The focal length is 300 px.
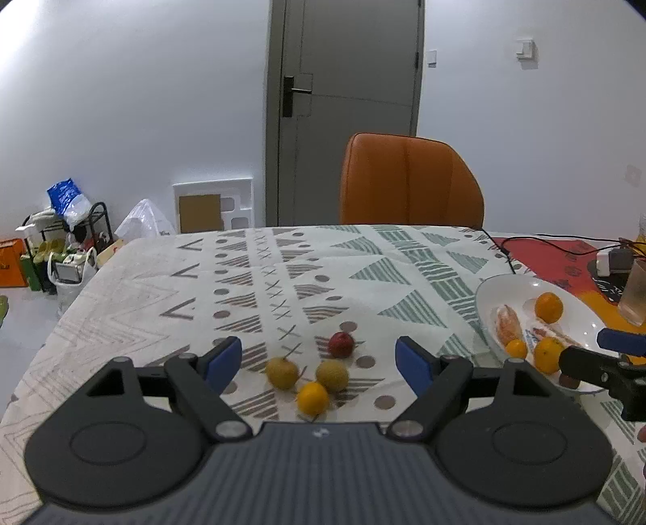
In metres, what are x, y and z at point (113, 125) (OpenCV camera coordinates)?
(-1.168, -0.814, 1.249)

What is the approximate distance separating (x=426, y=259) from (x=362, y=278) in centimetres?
12.4

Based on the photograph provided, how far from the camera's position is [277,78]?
1352 mm

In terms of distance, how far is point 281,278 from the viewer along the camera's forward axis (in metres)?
0.373

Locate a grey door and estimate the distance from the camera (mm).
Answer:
(347, 101), 1487 mm

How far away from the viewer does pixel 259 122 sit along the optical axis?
1.460 meters

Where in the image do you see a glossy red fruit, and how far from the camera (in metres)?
(341, 344), 0.264 metres

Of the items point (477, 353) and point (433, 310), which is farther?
point (433, 310)

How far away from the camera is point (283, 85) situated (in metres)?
1.378

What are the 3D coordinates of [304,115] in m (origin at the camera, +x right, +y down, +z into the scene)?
(-0.086, -0.840, 1.487)

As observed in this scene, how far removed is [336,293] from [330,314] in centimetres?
4.4

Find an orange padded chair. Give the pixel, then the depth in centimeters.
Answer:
(410, 181), 81.3 centimeters

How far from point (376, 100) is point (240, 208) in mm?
1005

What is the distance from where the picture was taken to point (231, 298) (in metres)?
0.333

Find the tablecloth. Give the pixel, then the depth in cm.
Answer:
(162, 307), 30.9 cm

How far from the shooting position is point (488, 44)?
2.879ft

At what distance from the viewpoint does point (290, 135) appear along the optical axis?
1.530 m

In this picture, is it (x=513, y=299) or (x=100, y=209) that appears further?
(x=100, y=209)

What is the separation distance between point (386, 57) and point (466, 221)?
1.214m

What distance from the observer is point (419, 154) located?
31.58 inches

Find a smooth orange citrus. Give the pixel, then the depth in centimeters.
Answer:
[312, 399], 20.8 centimeters

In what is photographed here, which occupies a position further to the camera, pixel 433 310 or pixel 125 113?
pixel 125 113
